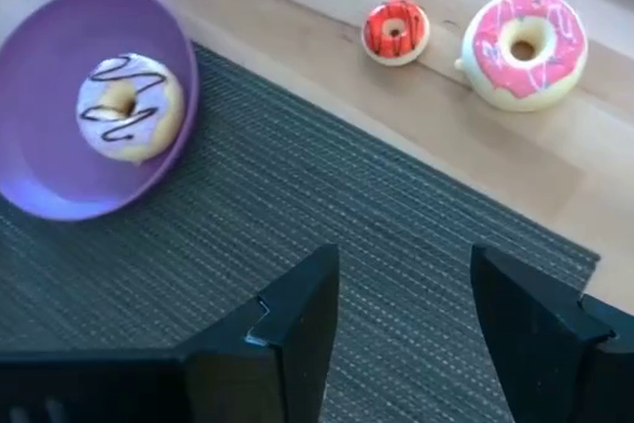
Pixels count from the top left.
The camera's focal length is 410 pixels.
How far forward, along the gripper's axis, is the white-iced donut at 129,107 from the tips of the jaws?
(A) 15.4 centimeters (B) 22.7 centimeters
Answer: B
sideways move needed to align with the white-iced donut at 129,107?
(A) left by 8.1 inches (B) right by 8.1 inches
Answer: A
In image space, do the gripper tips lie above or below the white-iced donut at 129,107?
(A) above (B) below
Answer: B
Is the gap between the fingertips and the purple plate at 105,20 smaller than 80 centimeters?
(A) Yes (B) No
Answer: A
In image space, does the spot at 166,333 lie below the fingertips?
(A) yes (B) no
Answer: A
